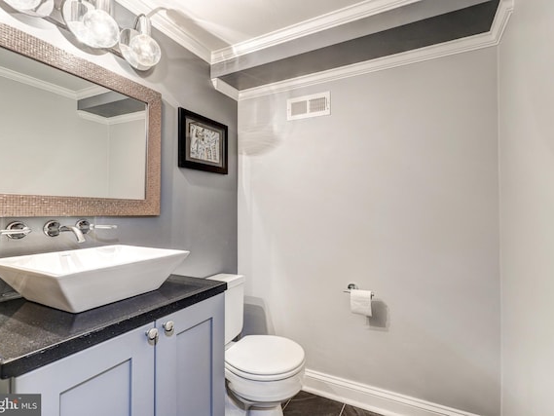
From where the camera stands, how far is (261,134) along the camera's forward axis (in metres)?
2.25

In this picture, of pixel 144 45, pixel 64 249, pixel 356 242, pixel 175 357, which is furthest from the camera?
pixel 356 242

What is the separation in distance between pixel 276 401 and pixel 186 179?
138 cm

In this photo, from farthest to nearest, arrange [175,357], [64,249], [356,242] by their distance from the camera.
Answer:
[356,242]
[64,249]
[175,357]

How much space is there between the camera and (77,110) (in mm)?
1350

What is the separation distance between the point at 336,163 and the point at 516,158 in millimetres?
968

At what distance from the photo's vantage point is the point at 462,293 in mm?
1596

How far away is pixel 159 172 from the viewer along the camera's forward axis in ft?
5.46

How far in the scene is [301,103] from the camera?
2085 millimetres

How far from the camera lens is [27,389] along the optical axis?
680 millimetres

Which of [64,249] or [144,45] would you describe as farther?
[144,45]

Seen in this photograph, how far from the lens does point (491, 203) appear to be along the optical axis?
1531 millimetres

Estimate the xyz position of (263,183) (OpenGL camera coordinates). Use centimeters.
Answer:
(-10, 19, -223)

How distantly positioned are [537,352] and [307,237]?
1303mm

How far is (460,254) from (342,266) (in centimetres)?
69

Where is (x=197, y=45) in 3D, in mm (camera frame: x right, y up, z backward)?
(-530, 1083, -1936)

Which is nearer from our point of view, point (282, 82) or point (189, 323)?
point (189, 323)

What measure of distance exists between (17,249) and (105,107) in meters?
0.74

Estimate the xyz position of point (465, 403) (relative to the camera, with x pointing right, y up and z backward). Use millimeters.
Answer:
(1065, -1102, -1592)

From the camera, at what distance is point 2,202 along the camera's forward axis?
1073mm

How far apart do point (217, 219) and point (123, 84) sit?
3.34ft

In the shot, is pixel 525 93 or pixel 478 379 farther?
pixel 478 379

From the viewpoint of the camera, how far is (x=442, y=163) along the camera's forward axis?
1647 mm
